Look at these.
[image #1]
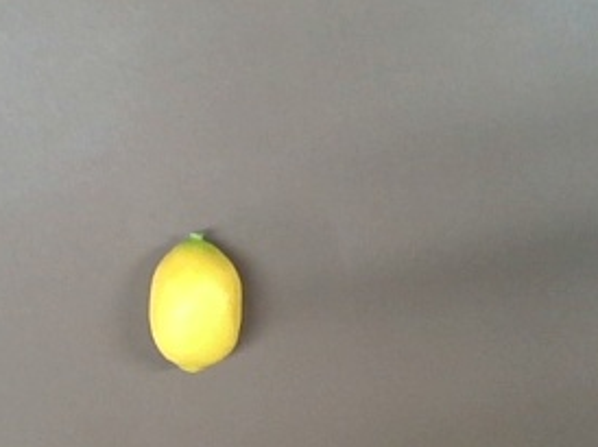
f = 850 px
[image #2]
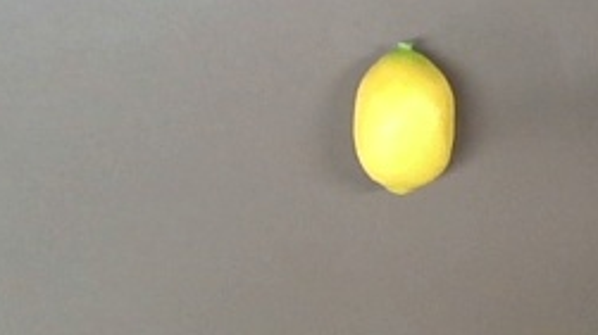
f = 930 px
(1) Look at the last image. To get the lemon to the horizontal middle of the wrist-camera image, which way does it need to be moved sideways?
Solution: Left.
